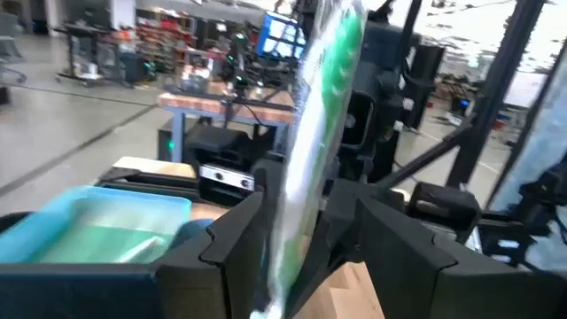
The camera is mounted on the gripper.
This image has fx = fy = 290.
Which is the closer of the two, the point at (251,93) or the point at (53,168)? the point at (251,93)
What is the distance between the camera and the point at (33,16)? 5.09 m
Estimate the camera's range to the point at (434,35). 4.49 m
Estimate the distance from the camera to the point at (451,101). 4.80 m
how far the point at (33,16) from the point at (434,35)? 6.92 m
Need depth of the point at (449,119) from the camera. 4.85 m
